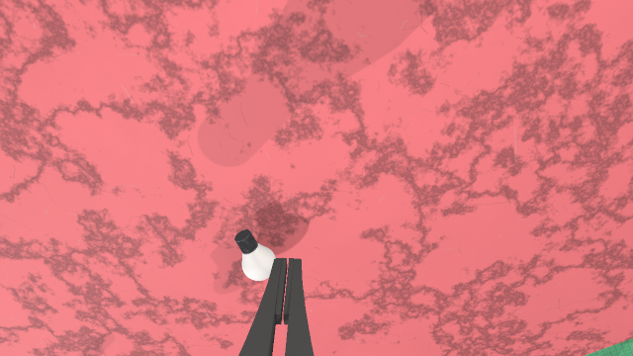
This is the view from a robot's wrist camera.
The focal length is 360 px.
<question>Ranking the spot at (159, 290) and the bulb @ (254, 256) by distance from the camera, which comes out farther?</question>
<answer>spot at (159, 290)</answer>
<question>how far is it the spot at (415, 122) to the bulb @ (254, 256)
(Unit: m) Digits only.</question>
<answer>0.135</answer>
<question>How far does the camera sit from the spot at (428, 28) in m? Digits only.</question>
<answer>0.194</answer>
